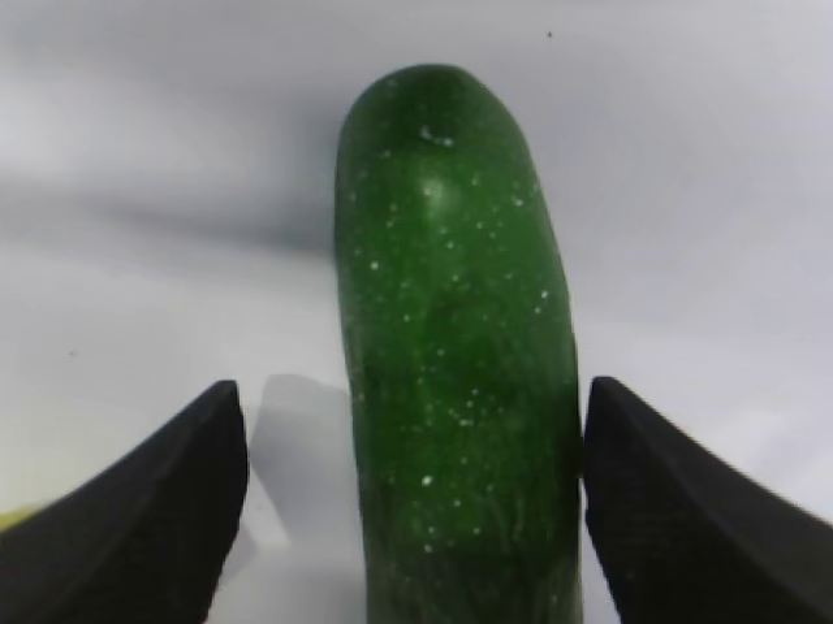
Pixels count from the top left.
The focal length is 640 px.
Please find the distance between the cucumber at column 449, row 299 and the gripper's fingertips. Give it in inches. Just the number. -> 1.3
